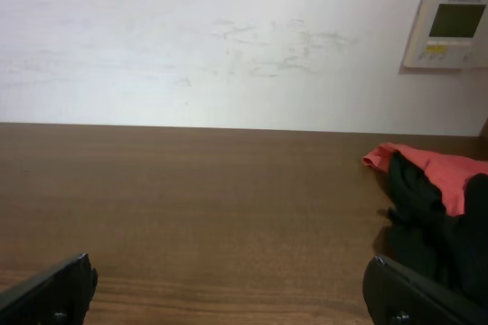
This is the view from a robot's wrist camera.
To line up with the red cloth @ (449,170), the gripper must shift right.
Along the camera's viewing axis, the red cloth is 398 mm out.
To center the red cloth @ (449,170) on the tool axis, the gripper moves 301 mm right and 105 mm down.
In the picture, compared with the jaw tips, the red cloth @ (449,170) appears higher.
